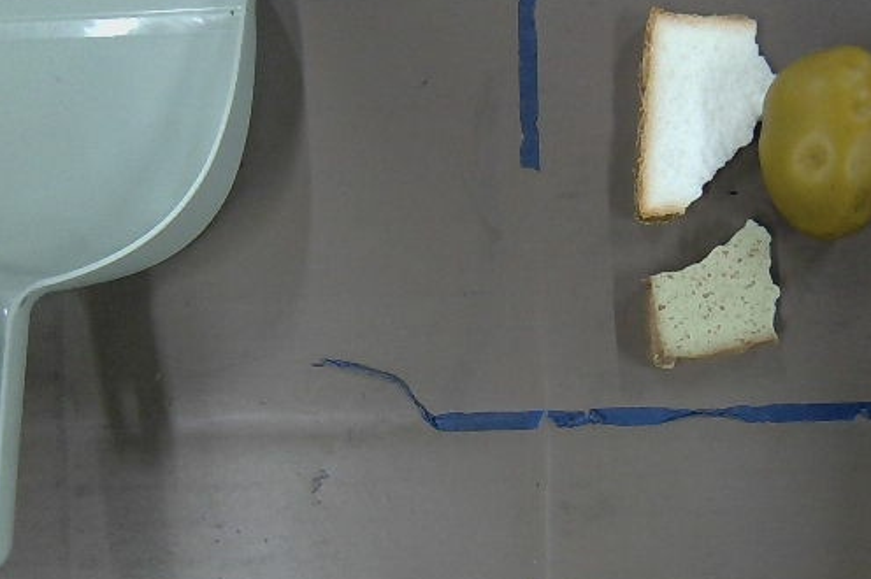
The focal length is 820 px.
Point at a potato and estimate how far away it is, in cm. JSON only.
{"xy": [829, 142], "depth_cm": 38.9}
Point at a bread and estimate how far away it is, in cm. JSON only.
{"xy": [698, 113], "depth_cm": 42.2}
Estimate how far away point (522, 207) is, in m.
0.439
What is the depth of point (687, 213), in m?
0.440
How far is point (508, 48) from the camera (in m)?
0.436
